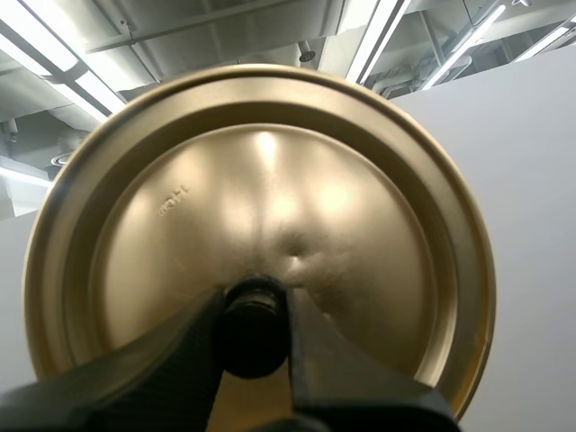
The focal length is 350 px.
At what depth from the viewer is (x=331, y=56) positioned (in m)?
1.818

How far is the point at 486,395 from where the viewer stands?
1.253 ft

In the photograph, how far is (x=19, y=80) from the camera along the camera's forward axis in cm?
138.2

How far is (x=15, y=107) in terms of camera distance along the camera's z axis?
1.538 m

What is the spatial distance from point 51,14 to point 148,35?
1.000ft

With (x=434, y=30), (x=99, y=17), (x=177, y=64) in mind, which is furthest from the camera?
(x=434, y=30)

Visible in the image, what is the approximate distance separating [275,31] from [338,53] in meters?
0.459

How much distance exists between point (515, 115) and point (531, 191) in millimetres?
85

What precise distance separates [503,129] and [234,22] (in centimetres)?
127.6

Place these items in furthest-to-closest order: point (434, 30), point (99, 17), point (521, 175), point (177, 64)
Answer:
point (434, 30), point (177, 64), point (99, 17), point (521, 175)

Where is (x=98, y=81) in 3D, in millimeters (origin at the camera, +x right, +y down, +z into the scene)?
(-730, -499, 1292)

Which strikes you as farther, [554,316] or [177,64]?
[177,64]

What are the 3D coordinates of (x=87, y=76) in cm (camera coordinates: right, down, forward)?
(-74.5, -49.9, 124.9)

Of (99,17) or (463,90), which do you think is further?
(99,17)

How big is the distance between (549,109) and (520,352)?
27.1 cm

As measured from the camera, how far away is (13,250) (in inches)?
13.10

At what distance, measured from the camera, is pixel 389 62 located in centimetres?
211.6

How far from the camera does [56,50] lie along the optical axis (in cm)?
108.3

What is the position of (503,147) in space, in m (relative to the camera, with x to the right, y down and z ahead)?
(0.228, -0.074, 0.379)

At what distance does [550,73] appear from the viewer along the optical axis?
38.7cm

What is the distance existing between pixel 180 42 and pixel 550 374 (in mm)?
1538

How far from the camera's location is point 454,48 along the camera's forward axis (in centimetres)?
196.7

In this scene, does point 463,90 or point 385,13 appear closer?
point 463,90
